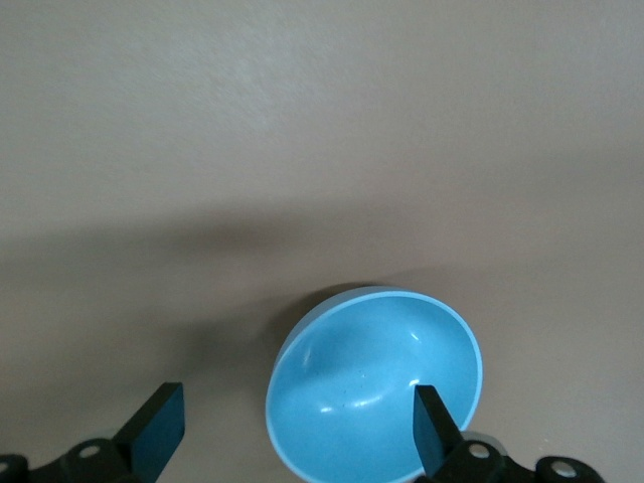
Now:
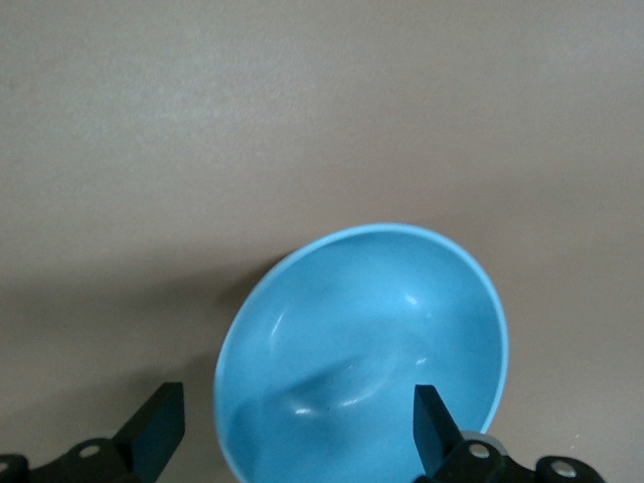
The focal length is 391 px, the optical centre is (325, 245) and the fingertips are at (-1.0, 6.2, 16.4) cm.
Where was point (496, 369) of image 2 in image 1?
[473, 391]
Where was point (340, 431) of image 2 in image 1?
[352, 424]
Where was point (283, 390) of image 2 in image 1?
[310, 391]
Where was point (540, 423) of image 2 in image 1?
[512, 427]
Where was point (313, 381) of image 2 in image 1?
[333, 385]
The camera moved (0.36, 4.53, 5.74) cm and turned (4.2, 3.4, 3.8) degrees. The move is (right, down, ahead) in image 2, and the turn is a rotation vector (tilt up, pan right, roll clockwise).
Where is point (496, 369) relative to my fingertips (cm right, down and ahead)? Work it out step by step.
Same point in image 1: (473, 391)
Lens distortion: small
With the camera's turn undone = (473, 391) rotated by (-4.2, -3.4, -3.8) degrees = (461, 411)
Shift in y = 411 − 369 = 42 px
Pixels from centre = 411 − 245 = 166 px
Depth = (focal length × move down − pixels from centre × move ahead) ÷ shift = (391 × 4.53 − 166 × 5.74) ÷ 42 = (1771.23 − 952.84) ÷ 42 = 818.39 ÷ 42 = 19.5 cm
Right of the camera = (x − centre x) × depth ÷ focal length = (496 − 325) × 19.5 ÷ 391 = 8.5 cm
Down from the camera = (y − centre y) × depth ÷ focal length = (369 − 245) × 19.5 ÷ 391 = 6.2 cm
Offset = (right, down, depth) − fingertips = (8.5, 6.2, 19.5) − (-1.0, 6.2, 16.4) = (9.5, 0.0, 3.1) cm
Would the fingertips close on that exact spot? no
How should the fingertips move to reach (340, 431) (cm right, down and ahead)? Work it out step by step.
Same point in image 1: (352, 424)
Lens distortion: small
With the camera's turn undone = (352, 424) rotated by (-4.2, -3.4, -3.8) degrees = (342, 458)
Shift in y = 458 − 431 = 27 px
Pixels from centre = 458 − 245 = 213 px
Depth = (focal length × move down − pixels from centre × move ahead) ÷ shift = (391 × 4.53 − 213 × 5.74) ÷ 27 = (1771.23 − 1222.62) ÷ 27 = 548.61 ÷ 27 = 20.3 cm
Right of the camera = (x − centre x) × depth ÷ focal length = (340 − 325) × 20.3 ÷ 391 = 0.8 cm
Down from the camera = (y − centre y) × depth ÷ focal length = (431 − 245) × 20.3 ÷ 391 = 9.7 cm
Offset = (right, down, depth) − fingertips = (0.8, 9.7, 20.3) − (-1.0, 6.2, 16.4) = (1.8, 3.5, 3.9) cm
Would the fingertips close on that exact spot? no
